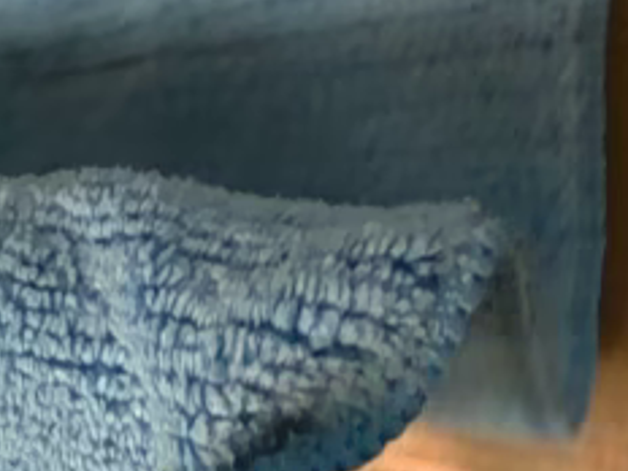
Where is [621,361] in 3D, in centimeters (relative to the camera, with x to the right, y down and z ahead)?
(4.7, 1.9, 14.3)

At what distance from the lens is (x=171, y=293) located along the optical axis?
111 mm

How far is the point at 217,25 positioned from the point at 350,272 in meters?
0.082

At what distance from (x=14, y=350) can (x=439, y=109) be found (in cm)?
8.1

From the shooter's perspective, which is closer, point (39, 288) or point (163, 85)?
point (39, 288)

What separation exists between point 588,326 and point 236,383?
0.218 feet

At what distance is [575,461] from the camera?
0.145m

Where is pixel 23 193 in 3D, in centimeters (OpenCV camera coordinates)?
(-4.5, -0.7, 13.2)

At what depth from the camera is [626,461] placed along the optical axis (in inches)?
5.60

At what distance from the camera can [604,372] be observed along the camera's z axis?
0.143 m

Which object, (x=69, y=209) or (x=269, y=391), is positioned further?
(x=69, y=209)

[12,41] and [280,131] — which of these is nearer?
[280,131]

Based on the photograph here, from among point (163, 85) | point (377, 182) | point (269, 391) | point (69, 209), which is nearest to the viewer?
point (269, 391)

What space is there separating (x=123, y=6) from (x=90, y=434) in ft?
0.306

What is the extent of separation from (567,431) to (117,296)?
0.247 ft

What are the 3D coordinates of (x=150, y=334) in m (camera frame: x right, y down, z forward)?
(-0.021, 0.013, 0.112)

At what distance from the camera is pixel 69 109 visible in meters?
0.188

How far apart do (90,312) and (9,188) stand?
0.027 m

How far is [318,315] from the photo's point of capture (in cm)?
10.4

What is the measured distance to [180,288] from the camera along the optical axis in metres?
0.111

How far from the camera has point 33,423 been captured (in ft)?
0.453

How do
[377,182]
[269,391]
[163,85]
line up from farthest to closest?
1. [163,85]
2. [377,182]
3. [269,391]

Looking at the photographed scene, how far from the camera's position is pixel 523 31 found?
146mm
